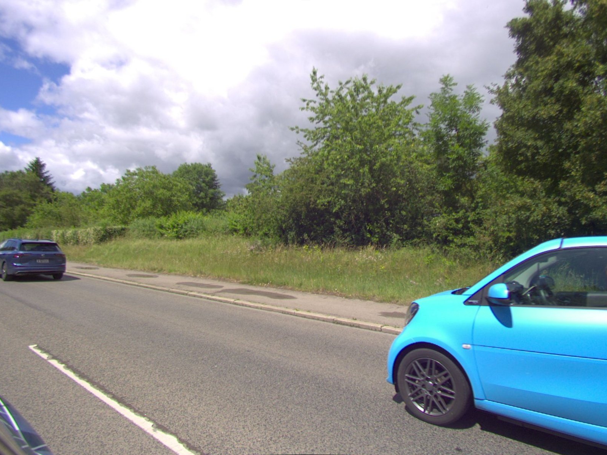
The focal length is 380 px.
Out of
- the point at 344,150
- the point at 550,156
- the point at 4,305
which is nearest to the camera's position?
the point at 4,305

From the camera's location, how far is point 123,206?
37.9 metres

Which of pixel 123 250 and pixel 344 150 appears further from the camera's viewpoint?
pixel 123 250

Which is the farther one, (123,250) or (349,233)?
(123,250)

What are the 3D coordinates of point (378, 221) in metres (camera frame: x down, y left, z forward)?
(-0.24, -3.09, 15.47)

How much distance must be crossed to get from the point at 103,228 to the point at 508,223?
31252mm

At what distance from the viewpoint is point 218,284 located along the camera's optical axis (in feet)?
39.6

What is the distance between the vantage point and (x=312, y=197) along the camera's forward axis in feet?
50.9

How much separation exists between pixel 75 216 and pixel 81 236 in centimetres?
1186

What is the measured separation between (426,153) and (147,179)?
3319cm

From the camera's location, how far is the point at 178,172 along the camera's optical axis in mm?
69596

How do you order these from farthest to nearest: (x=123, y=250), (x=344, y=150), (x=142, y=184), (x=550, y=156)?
1. (x=142, y=184)
2. (x=123, y=250)
3. (x=344, y=150)
4. (x=550, y=156)

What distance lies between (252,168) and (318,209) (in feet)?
15.3

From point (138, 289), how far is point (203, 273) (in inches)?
101

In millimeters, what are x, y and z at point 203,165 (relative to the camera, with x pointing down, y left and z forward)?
(-11149, 18540, 70569)

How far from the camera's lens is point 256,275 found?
39.6ft

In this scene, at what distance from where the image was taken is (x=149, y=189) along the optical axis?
36.8 m

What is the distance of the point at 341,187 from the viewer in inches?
612

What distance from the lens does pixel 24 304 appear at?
8.44 m

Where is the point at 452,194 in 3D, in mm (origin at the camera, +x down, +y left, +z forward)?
(-1125, -5175, 13093)

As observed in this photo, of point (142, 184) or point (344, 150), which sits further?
point (142, 184)

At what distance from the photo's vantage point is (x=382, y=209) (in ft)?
49.7

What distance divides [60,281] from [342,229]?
421 inches
